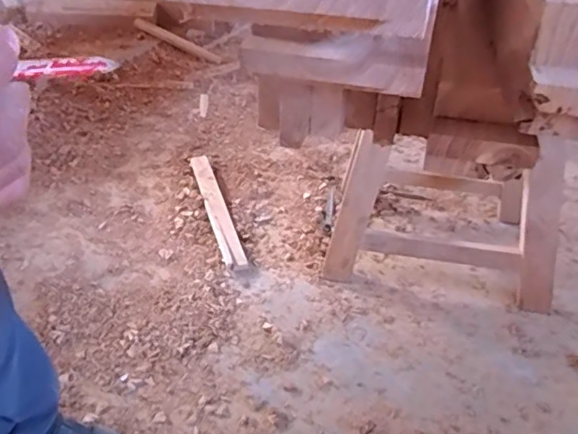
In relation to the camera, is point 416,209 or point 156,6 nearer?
point 416,209

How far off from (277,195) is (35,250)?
0.573 meters

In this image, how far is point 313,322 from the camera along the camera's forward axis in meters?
0.997

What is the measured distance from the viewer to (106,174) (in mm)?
1425

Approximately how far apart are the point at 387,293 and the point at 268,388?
1.086ft

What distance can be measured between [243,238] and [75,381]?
468mm

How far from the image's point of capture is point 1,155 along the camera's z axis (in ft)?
0.742

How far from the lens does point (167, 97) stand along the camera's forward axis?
186.1 centimetres

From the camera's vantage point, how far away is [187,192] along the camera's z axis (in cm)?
132.6

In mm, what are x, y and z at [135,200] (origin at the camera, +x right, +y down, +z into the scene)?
(-382, -42, 1328)

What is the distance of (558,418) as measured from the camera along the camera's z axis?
2.745ft

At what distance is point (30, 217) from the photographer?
1.252 m

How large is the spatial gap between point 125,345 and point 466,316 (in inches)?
24.87

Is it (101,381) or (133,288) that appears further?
(133,288)

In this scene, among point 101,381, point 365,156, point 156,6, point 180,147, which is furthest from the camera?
point 156,6

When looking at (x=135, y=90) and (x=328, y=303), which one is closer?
(x=328, y=303)

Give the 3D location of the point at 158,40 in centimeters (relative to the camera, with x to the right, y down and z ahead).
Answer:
(-52.2, -70.3, 213.4)

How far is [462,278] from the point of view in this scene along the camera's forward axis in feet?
3.647

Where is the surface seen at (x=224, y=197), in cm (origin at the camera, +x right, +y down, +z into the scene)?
(-15.8, -4.9, 131.1)

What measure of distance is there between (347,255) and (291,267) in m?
0.144

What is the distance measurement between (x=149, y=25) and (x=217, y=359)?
168.4cm

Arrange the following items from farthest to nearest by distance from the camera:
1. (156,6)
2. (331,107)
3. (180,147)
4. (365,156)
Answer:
1. (156,6)
2. (180,147)
3. (365,156)
4. (331,107)

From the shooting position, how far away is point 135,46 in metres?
2.092
